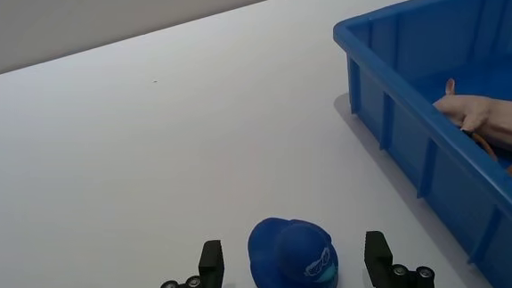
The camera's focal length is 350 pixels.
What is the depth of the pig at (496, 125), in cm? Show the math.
Actual size ~ 2.8 cm
Edges: (491, 144), (504, 100)
Apparent size = sqrt((504 - 491)**2 + (144 - 100)**2) = 46 px
Depth = focal length * actual size / apparent size = 350 * 2.8 / 46 = 21.3 cm
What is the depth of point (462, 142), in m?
0.147
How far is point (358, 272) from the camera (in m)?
0.191
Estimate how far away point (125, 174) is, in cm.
25.9
